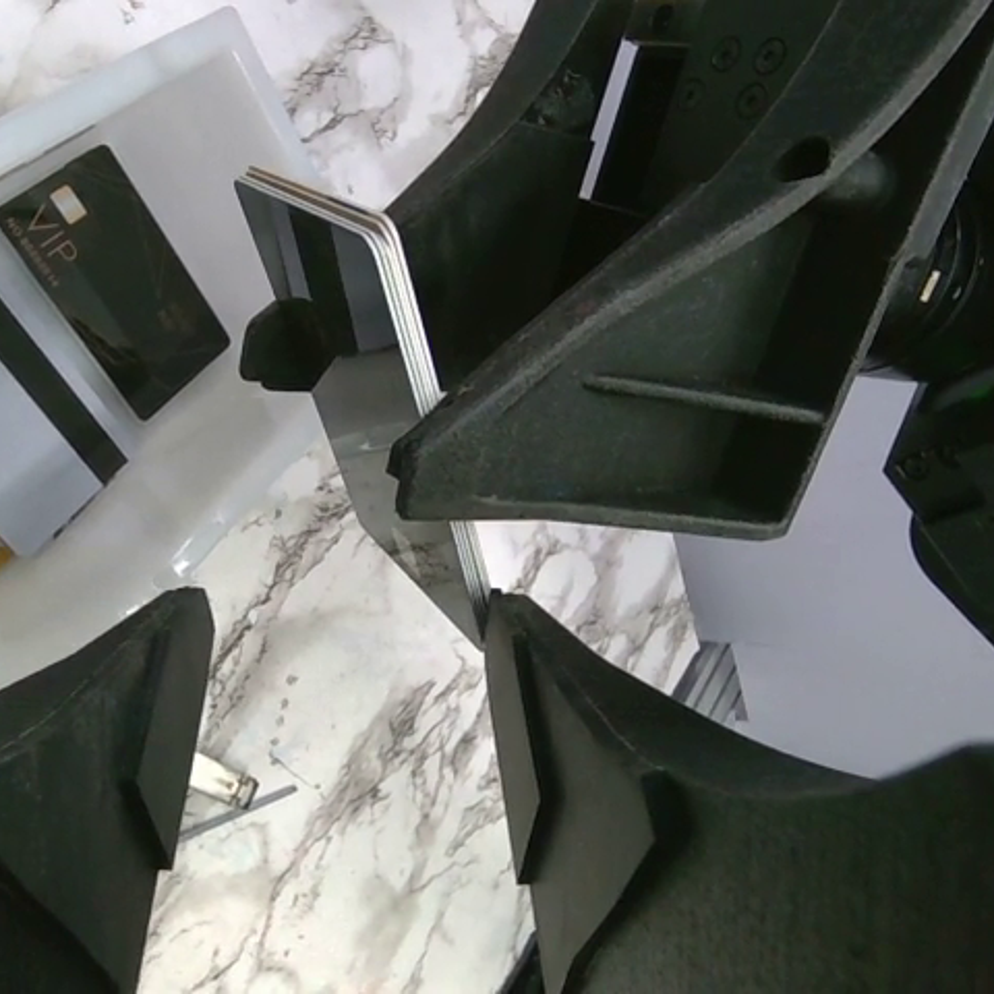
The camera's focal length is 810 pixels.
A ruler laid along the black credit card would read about 8.3cm.
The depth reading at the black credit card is 28.2cm.
